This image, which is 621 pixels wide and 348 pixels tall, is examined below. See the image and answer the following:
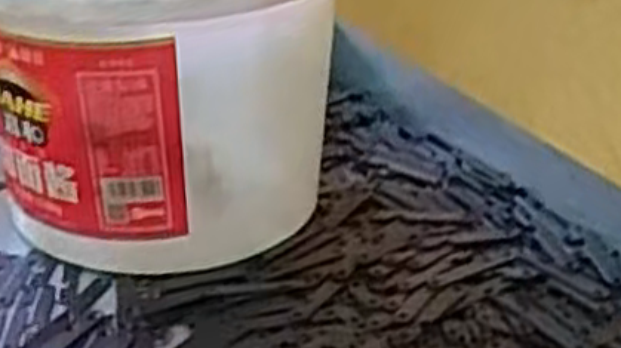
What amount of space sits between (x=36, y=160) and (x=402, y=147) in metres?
0.227

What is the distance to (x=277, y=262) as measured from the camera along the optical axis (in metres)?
0.520

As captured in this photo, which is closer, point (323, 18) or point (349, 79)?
point (323, 18)

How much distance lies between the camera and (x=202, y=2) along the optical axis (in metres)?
0.447

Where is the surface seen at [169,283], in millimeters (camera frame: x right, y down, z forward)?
(-65, 51, 502)

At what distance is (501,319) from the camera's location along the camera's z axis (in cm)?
48.6

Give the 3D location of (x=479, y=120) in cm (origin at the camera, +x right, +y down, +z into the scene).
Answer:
(9.4, -3.0, 64.2)

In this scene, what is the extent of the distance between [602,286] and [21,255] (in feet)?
0.886

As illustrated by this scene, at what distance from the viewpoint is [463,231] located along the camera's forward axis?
1.804ft

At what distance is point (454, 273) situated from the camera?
51.5cm

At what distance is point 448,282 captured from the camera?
50.8 centimetres

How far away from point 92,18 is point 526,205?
0.249m

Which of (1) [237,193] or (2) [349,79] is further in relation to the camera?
(2) [349,79]

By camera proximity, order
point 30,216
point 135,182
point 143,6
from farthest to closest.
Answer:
1. point 30,216
2. point 135,182
3. point 143,6

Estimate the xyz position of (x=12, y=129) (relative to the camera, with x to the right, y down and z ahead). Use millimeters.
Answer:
(-138, -21, 494)

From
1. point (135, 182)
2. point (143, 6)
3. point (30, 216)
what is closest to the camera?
point (143, 6)

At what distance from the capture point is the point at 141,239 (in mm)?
500

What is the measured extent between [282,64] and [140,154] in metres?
0.074

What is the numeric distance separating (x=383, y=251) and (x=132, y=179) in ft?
0.414

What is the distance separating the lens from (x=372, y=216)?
0.562m

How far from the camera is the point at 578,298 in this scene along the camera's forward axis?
501 mm

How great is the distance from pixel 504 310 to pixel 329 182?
0.139 meters

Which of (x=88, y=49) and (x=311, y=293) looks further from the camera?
(x=311, y=293)
